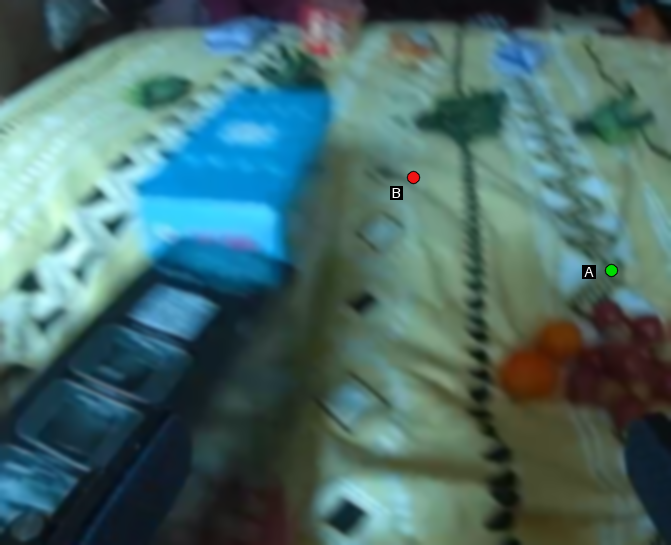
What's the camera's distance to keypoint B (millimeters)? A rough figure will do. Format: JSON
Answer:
{"result_mm": 557}
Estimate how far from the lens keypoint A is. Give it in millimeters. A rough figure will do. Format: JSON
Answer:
{"result_mm": 419}
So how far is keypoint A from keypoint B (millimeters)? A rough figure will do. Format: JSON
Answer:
{"result_mm": 235}
